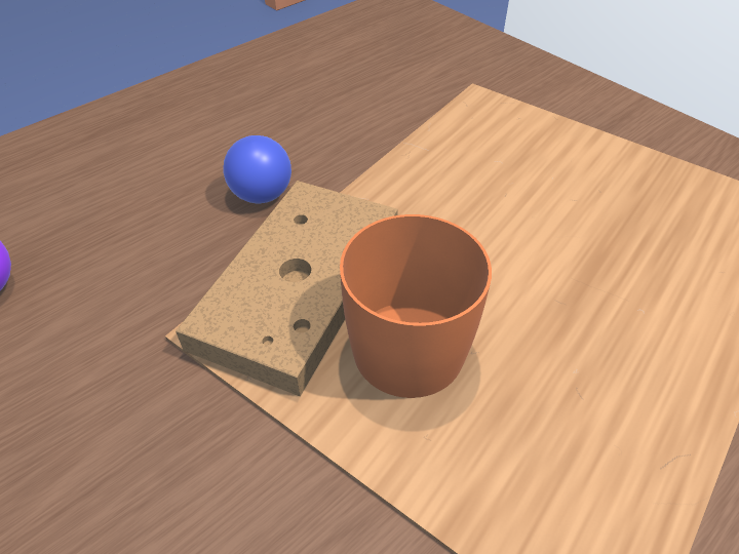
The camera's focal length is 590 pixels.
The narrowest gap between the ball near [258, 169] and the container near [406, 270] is 9.6 cm.
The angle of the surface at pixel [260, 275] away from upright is 90 degrees.
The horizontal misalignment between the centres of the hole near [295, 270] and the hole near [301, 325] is 3.6 cm.
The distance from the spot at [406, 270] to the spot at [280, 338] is 6.8 cm.
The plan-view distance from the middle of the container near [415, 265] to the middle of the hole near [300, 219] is 9.4 cm.
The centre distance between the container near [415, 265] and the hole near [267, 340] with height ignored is 6.6 cm.
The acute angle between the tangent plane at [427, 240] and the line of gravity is 2 degrees.
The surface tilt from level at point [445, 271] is 86 degrees.
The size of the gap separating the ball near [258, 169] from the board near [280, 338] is 0.6 cm.
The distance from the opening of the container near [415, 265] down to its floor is 5.6 cm.
